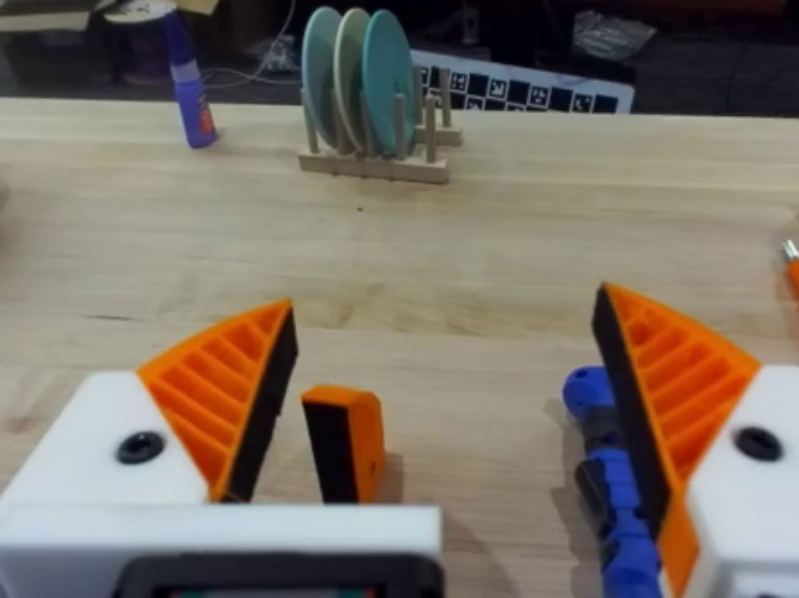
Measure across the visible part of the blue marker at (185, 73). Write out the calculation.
Actual span ≈ 11.5 cm
Edge pixels: (169, 12), (204, 145)
Apparent span = √((204 − 169)² + (145 − 12)²) = 138 px
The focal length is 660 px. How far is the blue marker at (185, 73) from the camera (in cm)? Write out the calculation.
Distance = focal length × actual span ÷ apparent span = 660 × 11.5 ÷ 138 = 55.0 cm
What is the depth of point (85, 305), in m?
0.432
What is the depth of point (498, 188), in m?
0.537
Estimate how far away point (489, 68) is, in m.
1.530
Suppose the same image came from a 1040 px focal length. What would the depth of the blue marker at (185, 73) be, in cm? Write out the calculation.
Distance = focal length × actual span ÷ apparent span = 1040 × 11.5 ÷ 138 = 86.7 cm
